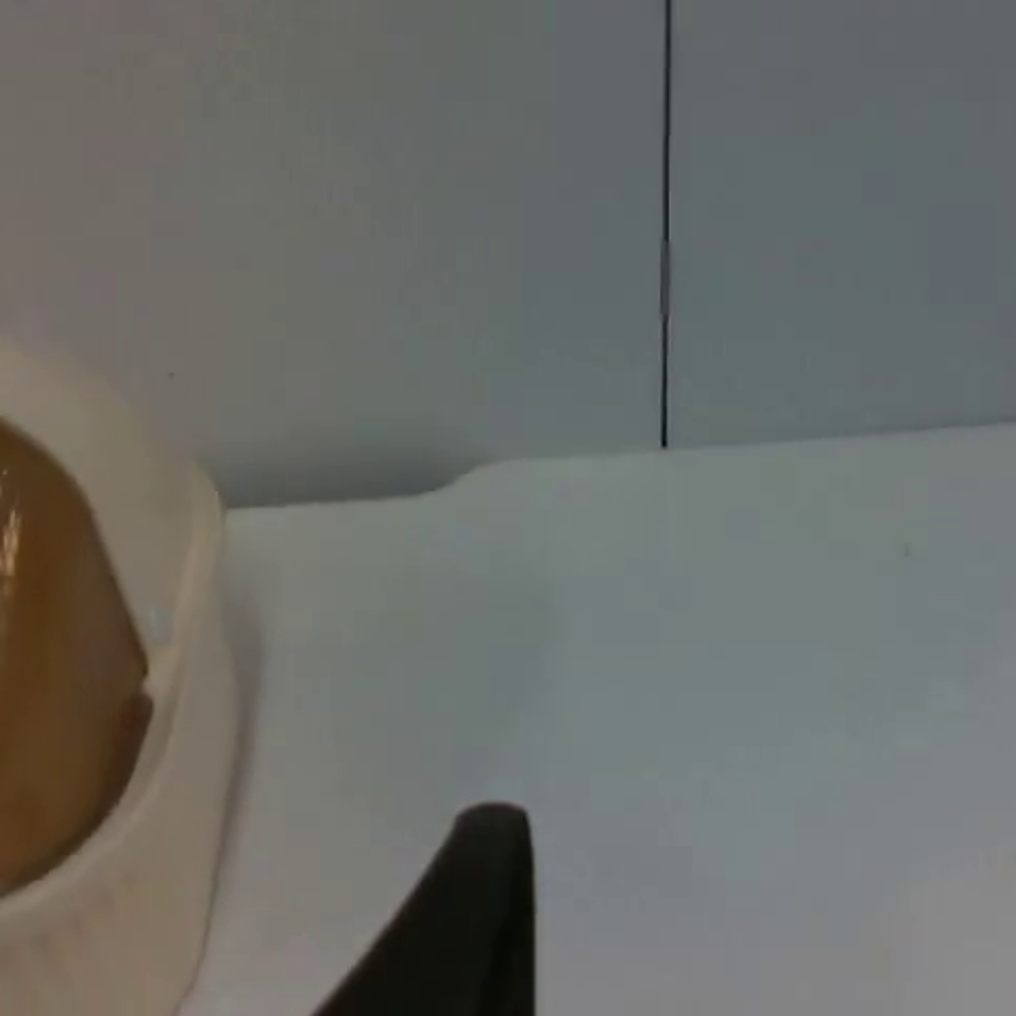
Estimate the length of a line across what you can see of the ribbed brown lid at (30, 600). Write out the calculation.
Physical span ≈ 14.9 cm
Endpoints: (30, 443), (30, 877)
Span in the image = 877 - 443 = 434 px
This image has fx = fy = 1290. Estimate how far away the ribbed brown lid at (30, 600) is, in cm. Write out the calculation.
Depth = focal length × physical span / span in the image = 1290 × 14.9 / 434 = 44.3 cm
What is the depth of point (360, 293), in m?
0.722
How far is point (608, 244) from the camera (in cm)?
70.7
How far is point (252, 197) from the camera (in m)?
0.678
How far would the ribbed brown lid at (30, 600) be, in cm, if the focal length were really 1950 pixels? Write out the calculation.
Depth = focal length × physical span / span in the image = 1950 × 14.9 / 434 = 66.9 cm
